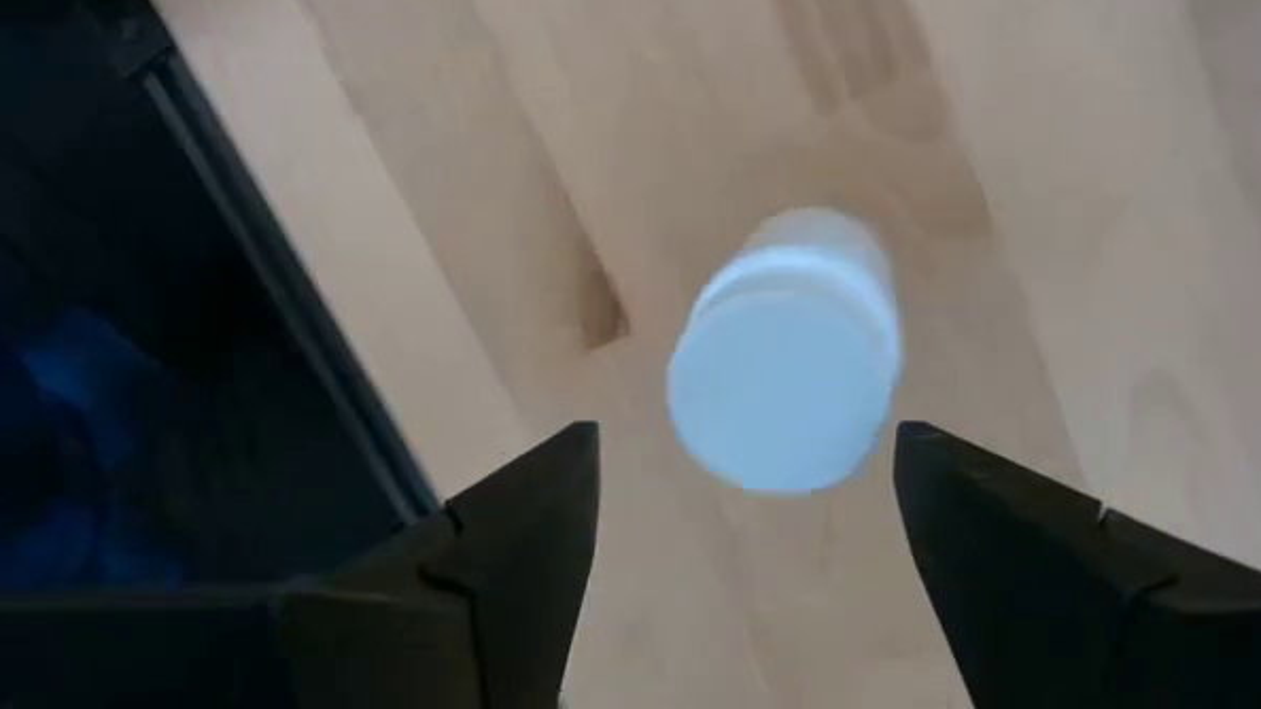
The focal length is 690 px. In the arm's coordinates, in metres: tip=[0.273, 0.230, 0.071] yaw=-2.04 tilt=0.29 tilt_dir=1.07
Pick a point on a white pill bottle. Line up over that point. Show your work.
White pill bottle: pixel (786, 359)
Spot straight below the gripper: (744, 447)
Offset right in the image ≈ 0.006 m
Offset up in the image ≈ 0.015 m
Image right, in the arm's axes = (cos(yaw), sin(yaw)) = (cos(-2.04), sin(-2.04)) = (-0.452, -0.892)
Image up, in the arm's axes = (-sin(yaw), cos(yaw)) = (0.892, -0.452)
Move = offset right × image right + offset up × image up = 0.006 × (-0.452, -0.892) + 0.015 × (0.892, -0.452) = (0.011, -0.012) m
Target = tip + move = (0.273, 0.230) + (0.011, -0.012) = (0.284, 0.218) m
Distance to move = √(0.011² + (-0.012)²) = 0.016 m
Lined up to begin with (within 0.02 m)? 0.016 < 0.02, so yes
